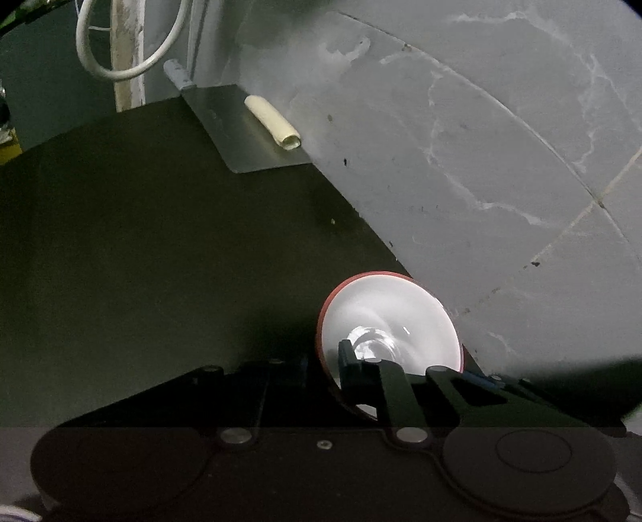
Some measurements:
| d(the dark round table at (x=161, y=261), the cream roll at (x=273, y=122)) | 18.0 cm |
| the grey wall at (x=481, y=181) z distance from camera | 16.1 cm |
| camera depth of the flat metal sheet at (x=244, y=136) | 26.7 cm |
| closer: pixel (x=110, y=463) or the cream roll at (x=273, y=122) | pixel (x=110, y=463) |
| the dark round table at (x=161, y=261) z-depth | 18.1 cm |
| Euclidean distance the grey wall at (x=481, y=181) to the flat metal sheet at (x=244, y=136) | 22.0 cm |
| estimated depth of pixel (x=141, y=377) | 14.1 cm |
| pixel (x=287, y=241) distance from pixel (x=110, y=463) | 18.9 cm |
